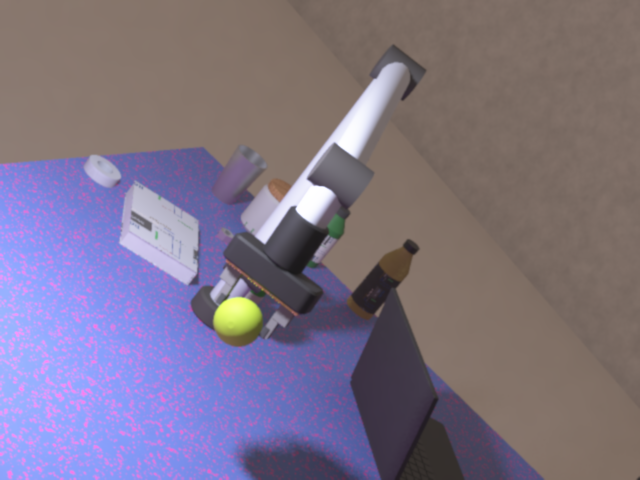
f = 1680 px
| camera proximity the laptop at pixel <400, 403> vs the bottle at pixel <382, 280> | The laptop |
| the book at pixel <160, 233> depth | 2.8 metres |
| distance camera to the spot at pixel <222, 332> | 2.3 metres |
| estimated depth of the spot at pixel <170, 6> | 6.5 metres |
